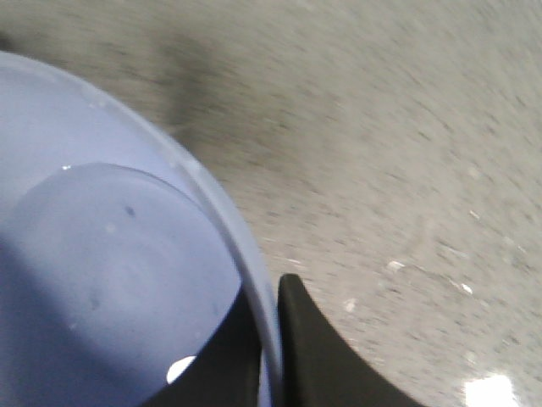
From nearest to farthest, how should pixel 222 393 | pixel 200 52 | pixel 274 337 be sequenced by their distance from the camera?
1. pixel 222 393
2. pixel 274 337
3. pixel 200 52

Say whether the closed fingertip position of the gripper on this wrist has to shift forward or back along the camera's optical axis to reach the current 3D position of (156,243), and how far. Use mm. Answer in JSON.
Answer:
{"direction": "forward", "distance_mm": 31}

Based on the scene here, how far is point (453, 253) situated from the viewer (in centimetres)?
22.4

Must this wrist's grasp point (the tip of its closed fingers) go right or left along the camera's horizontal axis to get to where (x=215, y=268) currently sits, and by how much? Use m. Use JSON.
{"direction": "left", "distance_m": 0.021}

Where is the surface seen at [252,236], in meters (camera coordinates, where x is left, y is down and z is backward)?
(0.012, 0.023, -0.229)

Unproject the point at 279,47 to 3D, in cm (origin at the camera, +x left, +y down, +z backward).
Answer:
(-0.3, -8.5, -24.0)

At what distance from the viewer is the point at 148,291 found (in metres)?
0.152

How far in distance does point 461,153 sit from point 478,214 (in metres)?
0.033

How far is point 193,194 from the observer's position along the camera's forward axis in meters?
0.139

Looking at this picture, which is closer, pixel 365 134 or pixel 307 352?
pixel 307 352

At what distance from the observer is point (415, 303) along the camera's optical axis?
226mm

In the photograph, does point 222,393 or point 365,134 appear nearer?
point 222,393

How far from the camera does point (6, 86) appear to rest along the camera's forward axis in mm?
119

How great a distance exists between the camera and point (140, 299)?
0.152 meters

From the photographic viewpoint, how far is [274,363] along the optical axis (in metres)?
0.091

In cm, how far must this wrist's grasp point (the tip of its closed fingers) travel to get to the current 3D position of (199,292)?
4.3

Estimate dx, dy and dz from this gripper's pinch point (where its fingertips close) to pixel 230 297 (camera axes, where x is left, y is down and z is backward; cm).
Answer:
(1.6, 0.5, -3.0)

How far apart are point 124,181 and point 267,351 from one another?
0.081 metres

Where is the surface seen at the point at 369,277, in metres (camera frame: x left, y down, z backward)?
(-0.052, 0.046, -0.229)

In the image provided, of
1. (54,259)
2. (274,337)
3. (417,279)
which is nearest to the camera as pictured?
(274,337)

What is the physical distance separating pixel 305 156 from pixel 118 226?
11.7cm

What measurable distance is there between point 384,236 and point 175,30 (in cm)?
17.0

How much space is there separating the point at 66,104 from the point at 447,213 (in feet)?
0.620

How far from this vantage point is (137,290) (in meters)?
0.153

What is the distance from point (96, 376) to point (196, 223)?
0.071m

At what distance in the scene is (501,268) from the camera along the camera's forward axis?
0.221 meters
